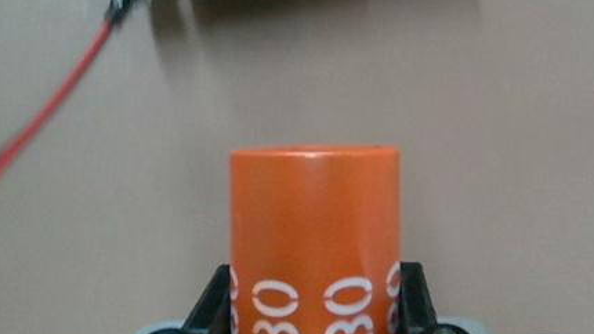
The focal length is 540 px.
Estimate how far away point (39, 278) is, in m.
0.256
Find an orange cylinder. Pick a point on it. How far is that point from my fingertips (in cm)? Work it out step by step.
Where the fingertips would meet: at (320, 292), depth ≈ 16.4 cm
Orange cylinder: at (314, 209), depth ≈ 12.0 cm
Forward = object depth - fingertip depth = 12.0 - 16.4 = -4.4 cm
Right of the fingertips ≈ 0.1 cm
Down from the fingertips ≈ -3.6 cm
Straight-line distance = √(forward² + right² + down²) = √((-4.4)² + 0.1² + (-3.6)²) = 5.7 cm
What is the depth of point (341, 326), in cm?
11.9
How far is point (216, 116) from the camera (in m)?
0.284
